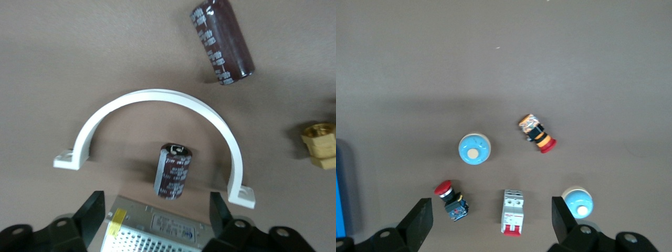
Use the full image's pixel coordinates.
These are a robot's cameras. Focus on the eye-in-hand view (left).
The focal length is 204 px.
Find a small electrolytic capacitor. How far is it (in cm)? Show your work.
Position in the image: (173, 171)
Endpoints: (167, 199), (177, 144)
Size in pixels = √((177 − 167)² + (199 − 144)²) = 56 px
Physical size ≈ 5.3 cm
Distance = focal length × physical size / size in pixels = 204 × 5.3 / 56 = 19.3 cm
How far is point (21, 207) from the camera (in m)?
0.244
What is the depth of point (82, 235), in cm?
11.4
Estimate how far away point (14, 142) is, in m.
0.217
